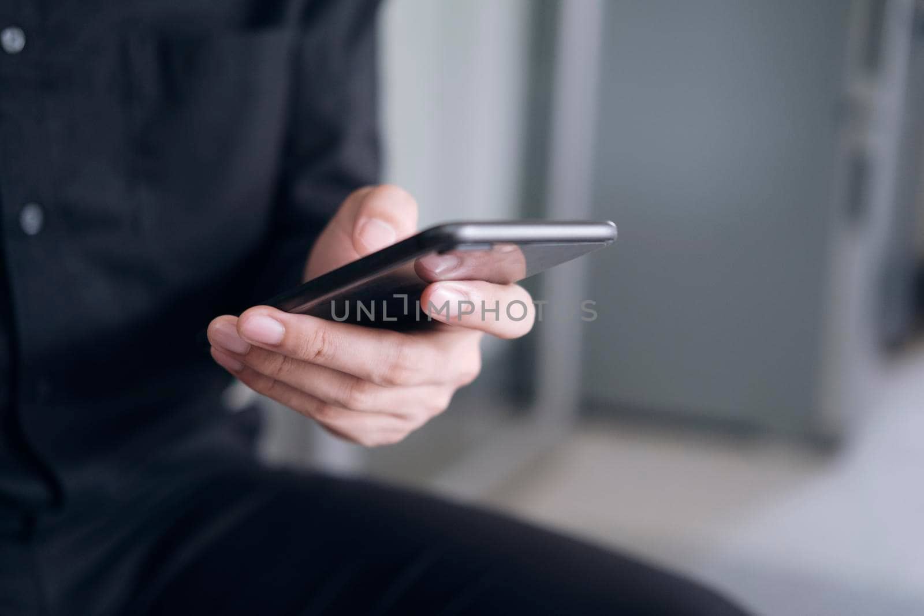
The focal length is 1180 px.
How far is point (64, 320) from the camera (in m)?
0.539
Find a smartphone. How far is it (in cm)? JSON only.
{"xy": [440, 260], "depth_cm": 39.0}
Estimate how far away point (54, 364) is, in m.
0.536
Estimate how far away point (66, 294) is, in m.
0.538
